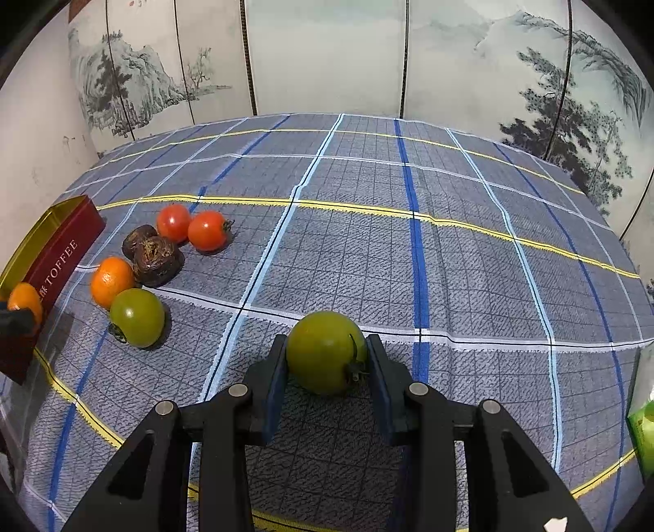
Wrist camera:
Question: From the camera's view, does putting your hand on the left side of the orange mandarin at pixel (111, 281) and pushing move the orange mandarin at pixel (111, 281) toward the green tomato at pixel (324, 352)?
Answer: Yes.

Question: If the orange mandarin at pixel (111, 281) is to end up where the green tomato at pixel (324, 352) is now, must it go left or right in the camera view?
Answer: Right.

